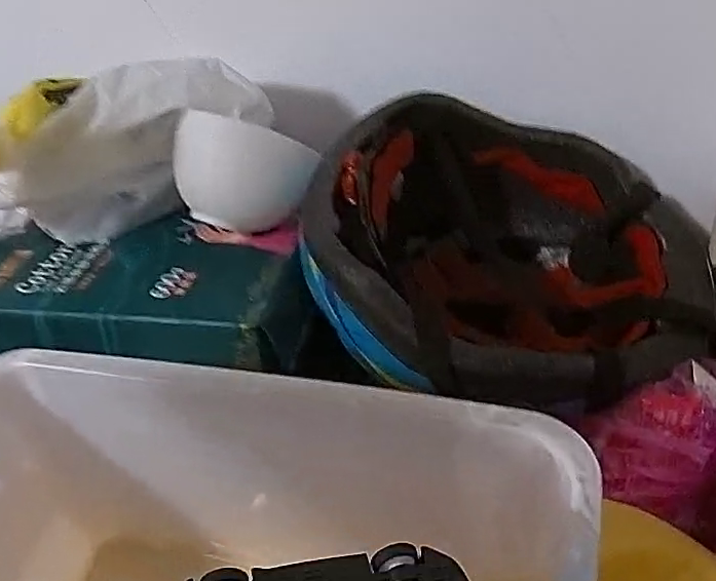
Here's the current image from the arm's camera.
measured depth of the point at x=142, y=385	30.7 centimeters
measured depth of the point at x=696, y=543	29.5 centimeters
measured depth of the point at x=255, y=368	44.0 centimeters
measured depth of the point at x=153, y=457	33.9 centimeters
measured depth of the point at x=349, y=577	14.0 centimeters
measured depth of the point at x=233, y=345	43.5 centimeters
